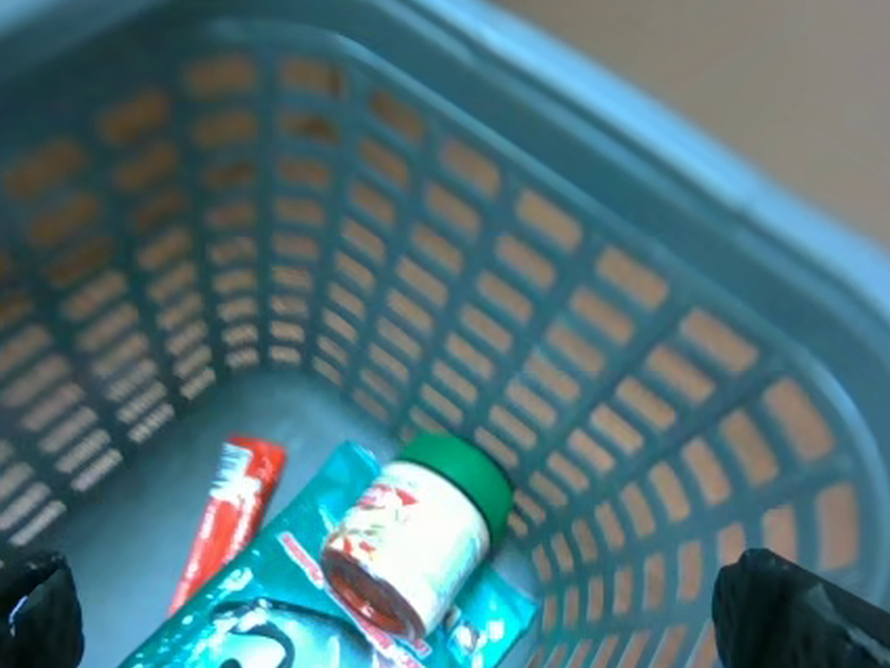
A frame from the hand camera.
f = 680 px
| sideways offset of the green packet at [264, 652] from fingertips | Left by 6.8 centimetres |
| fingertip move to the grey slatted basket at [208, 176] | Left by 7.7 centimetres, up by 1.5 centimetres, forward by 19.6 centimetres |
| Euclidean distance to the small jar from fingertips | 22.6 centimetres |
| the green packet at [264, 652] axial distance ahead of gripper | 15.6 centimetres |
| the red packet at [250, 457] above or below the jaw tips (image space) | Above |
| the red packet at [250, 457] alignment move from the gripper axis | Left by 8.7 centimetres, down by 14.8 centimetres |
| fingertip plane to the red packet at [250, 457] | 24.0 centimetres |
